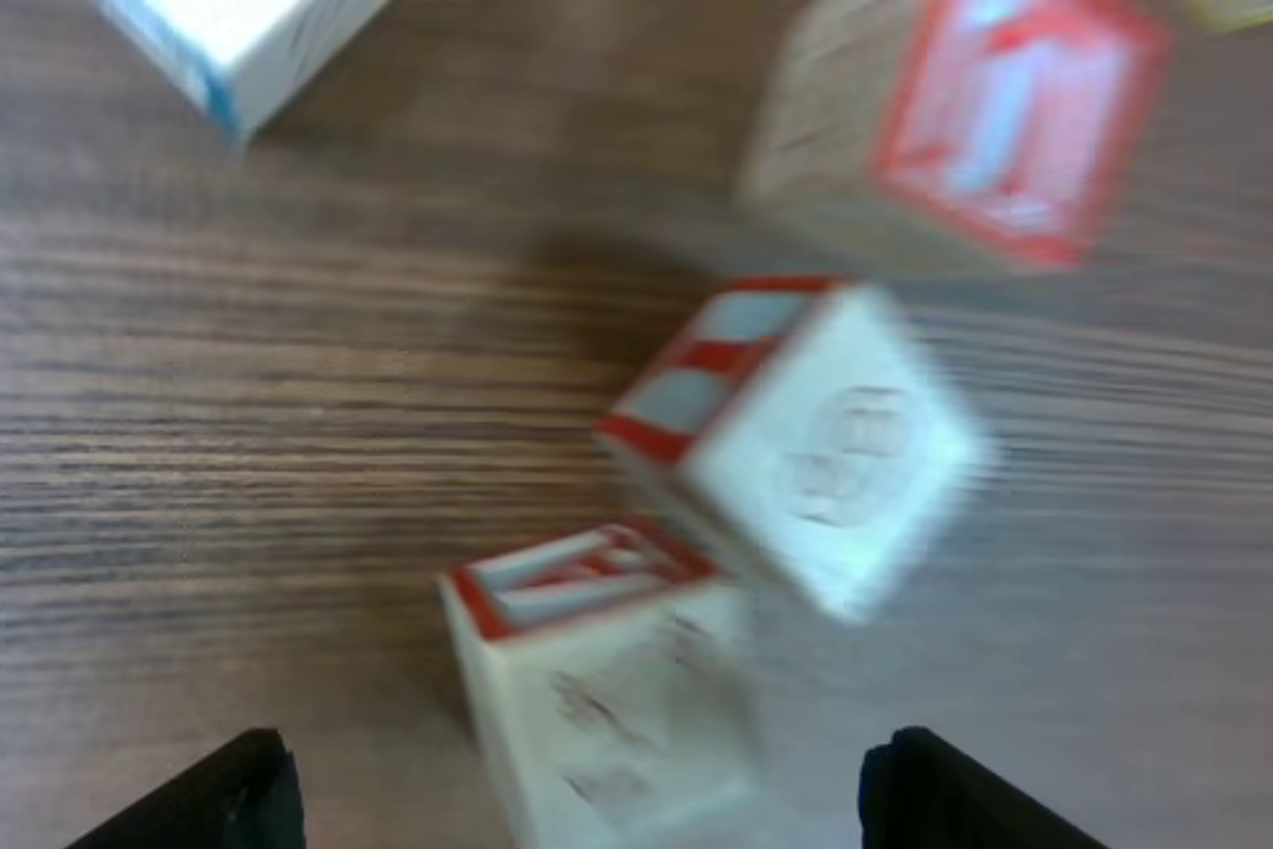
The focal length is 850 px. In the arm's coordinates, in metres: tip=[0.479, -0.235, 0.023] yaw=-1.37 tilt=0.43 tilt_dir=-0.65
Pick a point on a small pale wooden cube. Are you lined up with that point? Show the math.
Small pale wooden cube: at (954, 106)
Going straight down, the gripper lands at: (586, 774)
Error right in the picture ≈ 0.045 m
Error up in the picture ≈ 0.075 m
Picture right, in the arm's axes = (cos(yaw), sin(yaw)) = (cos(-1.37), sin(-1.37)) = (0.199, -0.980)
Picture up, in the arm's axes = (-sin(yaw), cos(yaw)) = (0.980, 0.199)
Move = error right × picture right + error up × picture up = 0.045 × (0.199, -0.980) + 0.075 × (0.980, 0.199) = (0.082, -0.029) m
New position = tip + move = (0.479, -0.235) + (0.082, -0.029) = (0.561, -0.264) m
Length of the move = √(0.082² + (-0.029)²) = 0.087 m
Lined up (within 0.02 m)? 0.087 ≥ 0.02, so no
